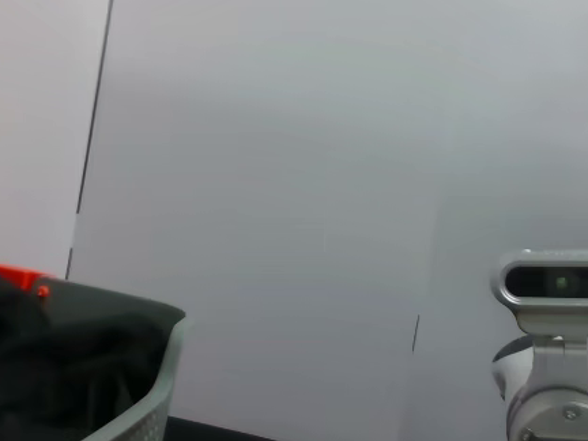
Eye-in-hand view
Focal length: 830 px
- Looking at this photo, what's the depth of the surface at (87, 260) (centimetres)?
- 81.7 cm
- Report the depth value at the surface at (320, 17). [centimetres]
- 76.8 cm
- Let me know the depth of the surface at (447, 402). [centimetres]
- 77.9 cm
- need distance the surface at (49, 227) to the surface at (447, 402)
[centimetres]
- 40.3 cm
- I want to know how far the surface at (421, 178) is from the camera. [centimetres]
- 76.5 cm
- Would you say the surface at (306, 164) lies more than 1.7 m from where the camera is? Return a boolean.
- false
